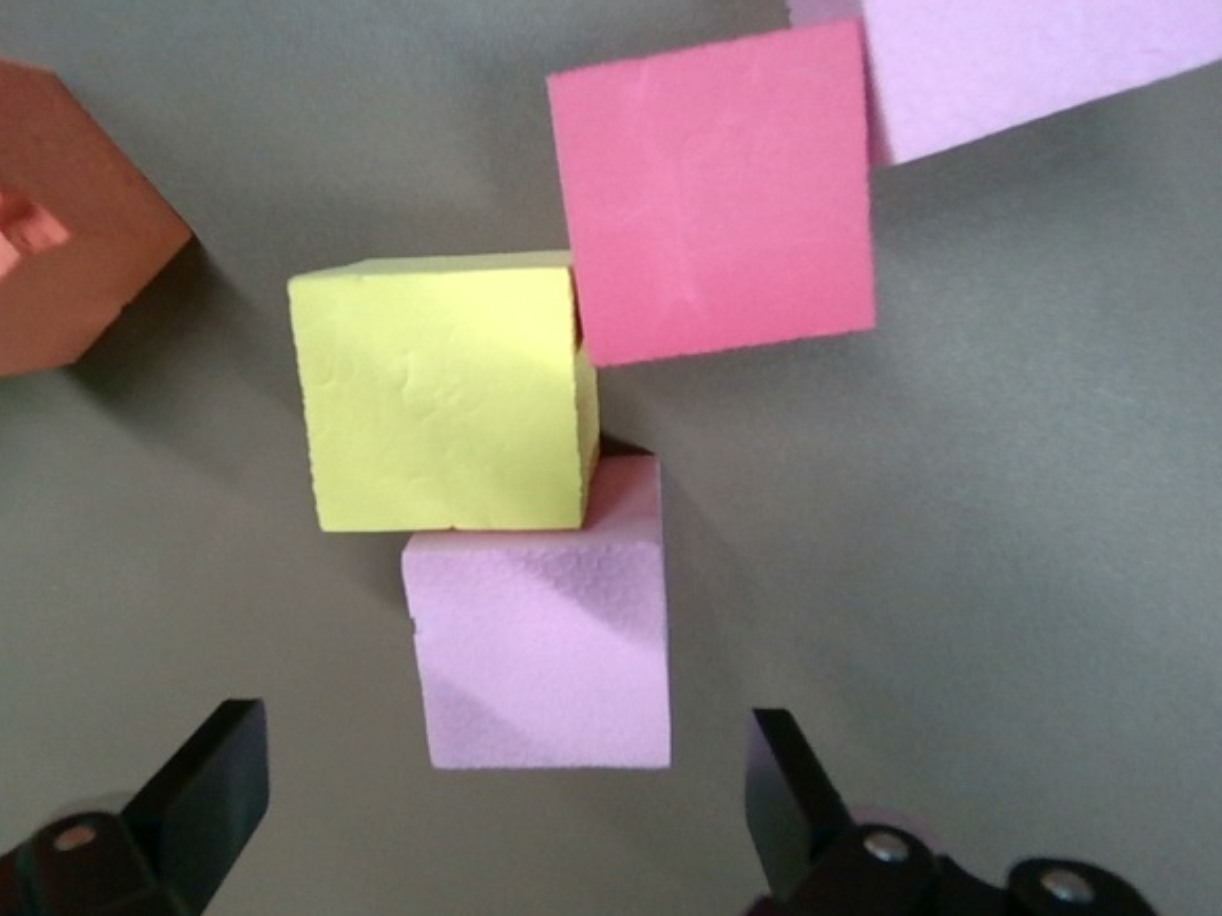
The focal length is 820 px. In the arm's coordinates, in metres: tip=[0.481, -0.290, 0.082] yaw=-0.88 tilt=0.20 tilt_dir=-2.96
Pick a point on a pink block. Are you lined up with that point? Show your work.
Pink block: pixel (543, 642)
Where the gripper would land: (527, 670)
Gap right in the picture ≈ 0.004 m
Gap up in the picture ≈ 0.007 m
Picture right, in the arm's axes = (cos(yaw), sin(yaw)) = (cos(-0.88), sin(-0.88)) = (0.637, -0.771)
Picture up, in the arm's axes = (-sin(yaw), cos(yaw)) = (0.771, 0.637)
Move = gap right × picture right + gap up × picture up = 0.004 × (0.637, -0.771) + 0.007 × (0.771, 0.637) = (0.008, 0.001) m
New position = tip + move = (0.481, -0.290) + (0.008, 0.001) = (0.489, -0.289) m
Distance to move = √(0.008² + 0.001²) = 0.008 m
Lined up (within 0.02 m)? 0.008 < 0.02, so yes
